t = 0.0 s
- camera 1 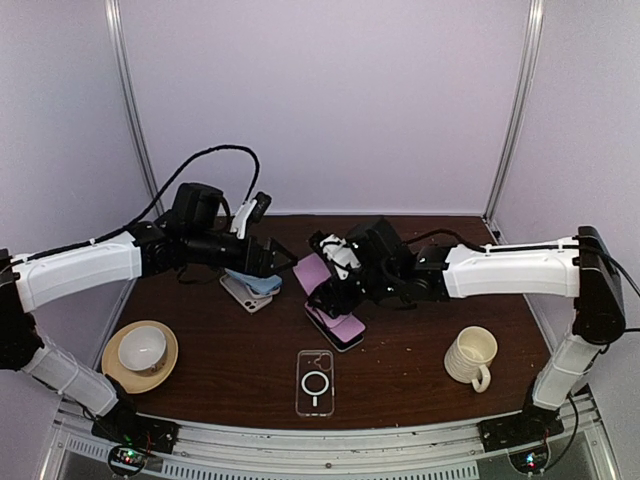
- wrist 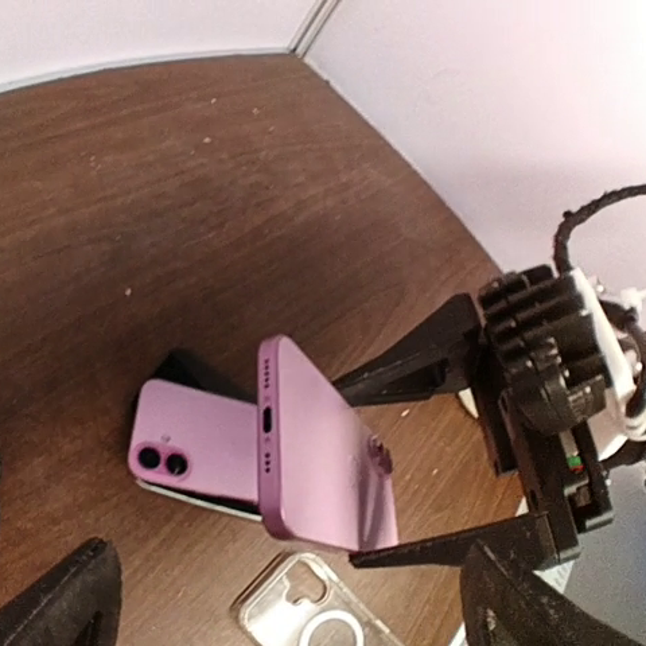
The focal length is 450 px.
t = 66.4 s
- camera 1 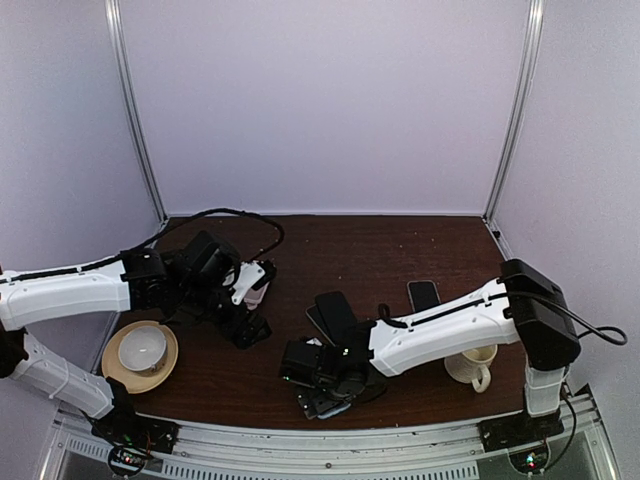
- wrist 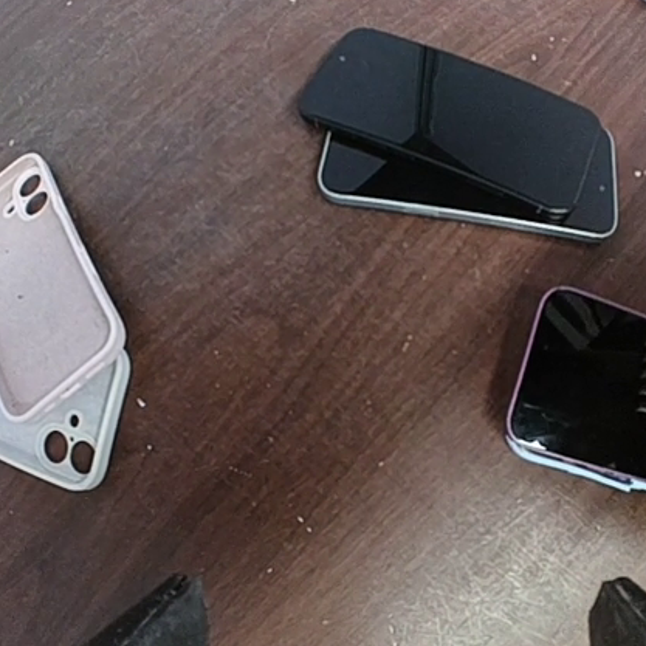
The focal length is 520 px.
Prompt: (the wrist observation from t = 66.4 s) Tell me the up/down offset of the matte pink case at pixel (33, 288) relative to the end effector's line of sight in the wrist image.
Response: 0.020 m up

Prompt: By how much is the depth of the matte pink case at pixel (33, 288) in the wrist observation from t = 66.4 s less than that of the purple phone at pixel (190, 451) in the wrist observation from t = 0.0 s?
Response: 0.055 m

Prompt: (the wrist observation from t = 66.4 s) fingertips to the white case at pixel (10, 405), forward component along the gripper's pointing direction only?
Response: about 0.107 m

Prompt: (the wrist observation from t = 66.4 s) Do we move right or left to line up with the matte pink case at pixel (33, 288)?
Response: left

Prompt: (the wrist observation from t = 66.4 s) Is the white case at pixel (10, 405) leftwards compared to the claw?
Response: yes

